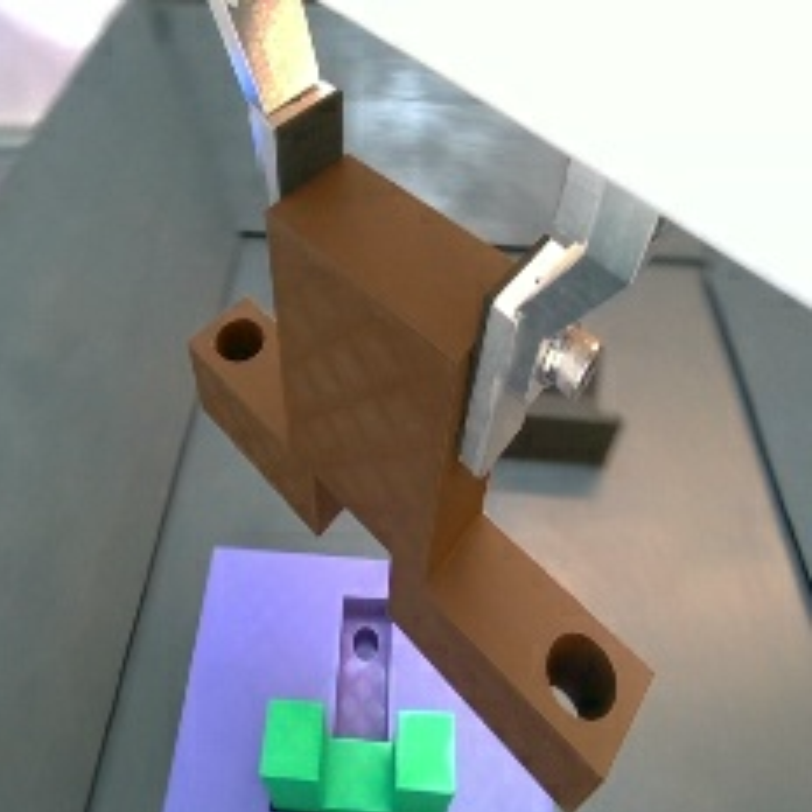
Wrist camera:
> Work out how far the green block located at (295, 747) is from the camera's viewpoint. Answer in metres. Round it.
0.29 metres
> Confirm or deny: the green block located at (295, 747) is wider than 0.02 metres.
yes
